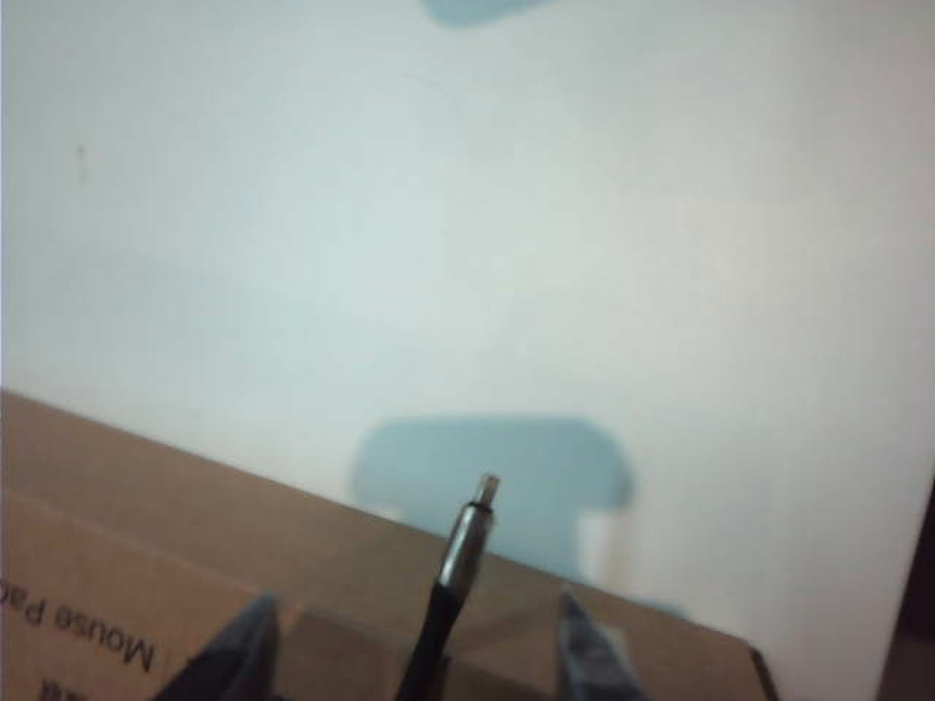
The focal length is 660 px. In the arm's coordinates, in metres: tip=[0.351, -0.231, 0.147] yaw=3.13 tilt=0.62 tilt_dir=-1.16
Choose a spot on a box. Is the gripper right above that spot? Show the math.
Box: at (140, 541)
Going straight down, the gripper lands at: (554, 497)
Offset right in the image ~ -0.088 m
Offset up in the image ~ -0.005 m
Image right, in the arm's axes = (cos(yaw), sin(yaw)) = (cos(3.13), sin(3.13)) = (-1.000, 0.012)
Image up, in the arm's axes = (-sin(yaw), cos(yaw)) = (-0.012, -1.000)
Move = offset right * image right + offset up * image up = -0.088 * (-1.000, 0.012) + (-0.005) * (-0.012, -1.000) = (0.088, 0.004) m
New position = tip + move = (0.351, -0.231) + (0.088, 0.004) = (0.439, -0.227) m
Length of the move = sqrt(0.088**2 + 0.004**2) = 0.088 m
Lined up (within 0.02 m)? 0.088 >= 0.02, so no
